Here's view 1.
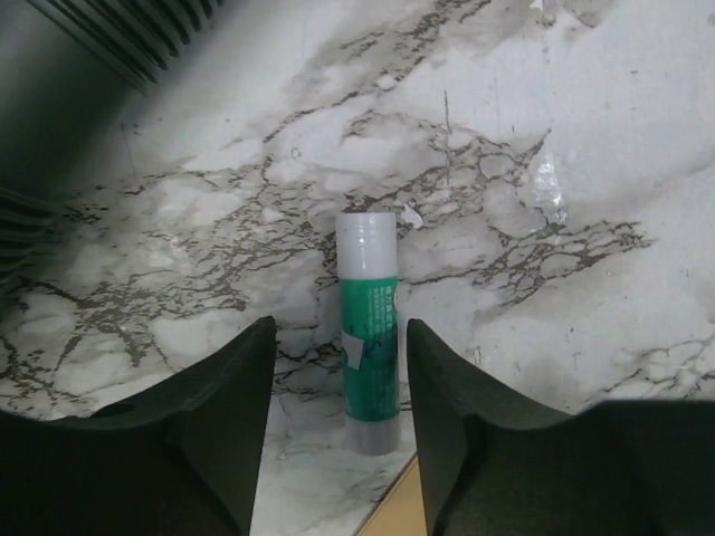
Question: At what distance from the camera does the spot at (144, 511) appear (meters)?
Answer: From where the picture was taken, the spot at (144, 511) is about 0.061 m away.

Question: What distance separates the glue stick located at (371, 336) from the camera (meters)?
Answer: The glue stick located at (371, 336) appears at a camera distance of 0.139 m.

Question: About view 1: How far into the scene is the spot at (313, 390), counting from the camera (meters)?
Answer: From where the picture was taken, the spot at (313, 390) is about 0.161 m away.

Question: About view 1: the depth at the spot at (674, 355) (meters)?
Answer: From where the picture was taken, the spot at (674, 355) is about 0.171 m away.

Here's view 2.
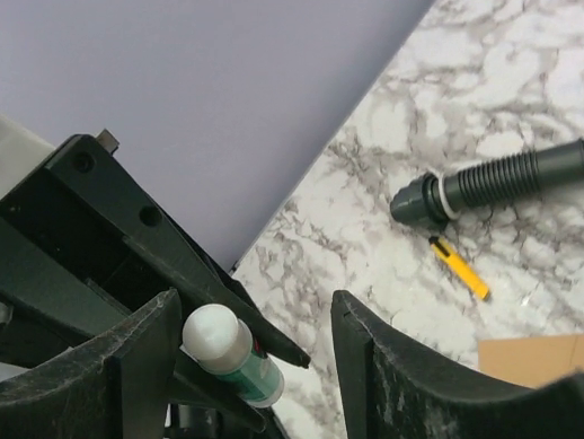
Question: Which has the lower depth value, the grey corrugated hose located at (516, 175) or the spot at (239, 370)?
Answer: In the depth comparison of the grey corrugated hose located at (516, 175) and the spot at (239, 370), the closer one is the spot at (239, 370).

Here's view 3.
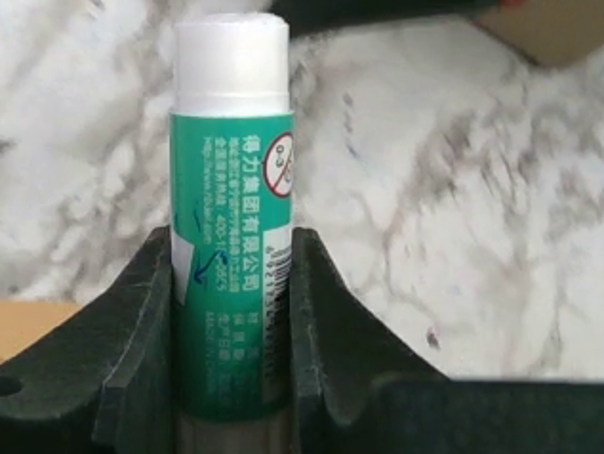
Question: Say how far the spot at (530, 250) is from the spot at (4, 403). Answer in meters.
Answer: The estimated distance from the spot at (4, 403) to the spot at (530, 250) is 0.493 m.

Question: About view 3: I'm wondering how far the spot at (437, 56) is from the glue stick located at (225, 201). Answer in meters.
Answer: The spot at (437, 56) lies at a distance from the glue stick located at (225, 201) of about 0.449 m.

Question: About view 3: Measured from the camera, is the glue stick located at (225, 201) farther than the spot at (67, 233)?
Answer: Nope

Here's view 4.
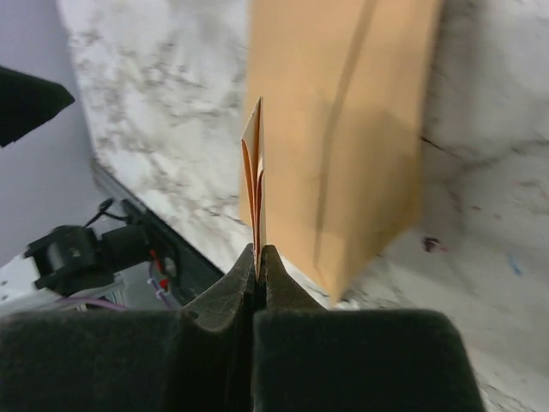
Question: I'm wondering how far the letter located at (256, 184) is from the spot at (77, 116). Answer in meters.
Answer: From the spot at (77, 116) to the letter located at (256, 184) it is 0.686 m.

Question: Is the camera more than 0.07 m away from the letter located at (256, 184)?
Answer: Yep

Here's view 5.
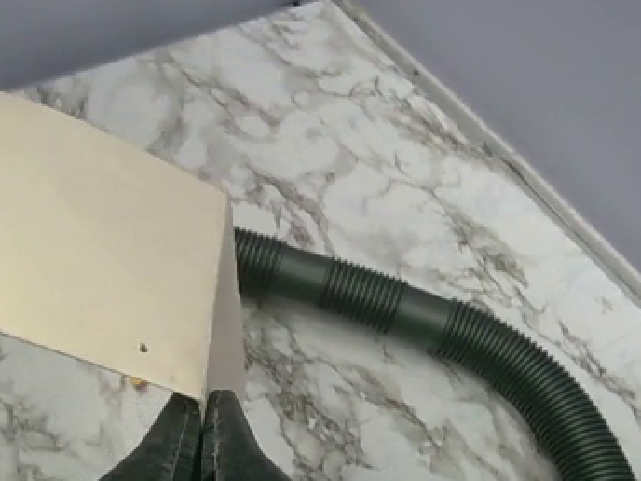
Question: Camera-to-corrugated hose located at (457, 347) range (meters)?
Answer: Measured from the camera, the corrugated hose located at (457, 347) is 0.568 m away.

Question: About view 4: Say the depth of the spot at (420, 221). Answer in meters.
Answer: The camera sees the spot at (420, 221) at a depth of 0.168 m.

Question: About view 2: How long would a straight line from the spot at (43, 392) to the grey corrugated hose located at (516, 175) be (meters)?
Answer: The spot at (43, 392) and the grey corrugated hose located at (516, 175) are 0.484 m apart.

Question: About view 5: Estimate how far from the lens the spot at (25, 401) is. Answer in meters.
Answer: The spot at (25, 401) is at a depth of 0.526 m.

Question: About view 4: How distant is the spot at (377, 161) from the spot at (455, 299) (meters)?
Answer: The spot at (455, 299) and the spot at (377, 161) sit about 0.080 m from each other.

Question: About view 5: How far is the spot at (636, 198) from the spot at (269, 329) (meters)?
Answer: The spot at (636, 198) and the spot at (269, 329) are 0.335 m apart.

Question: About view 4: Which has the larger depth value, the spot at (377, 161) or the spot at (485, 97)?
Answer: Between the spot at (377, 161) and the spot at (485, 97), the greater distance from the camera belongs to the spot at (377, 161).

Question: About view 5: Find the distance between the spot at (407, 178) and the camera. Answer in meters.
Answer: The photo places the spot at (407, 178) at a depth of 0.723 m.

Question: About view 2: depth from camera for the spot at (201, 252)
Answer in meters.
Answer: In camera coordinates, the spot at (201, 252) has a depth of 0.201 m.

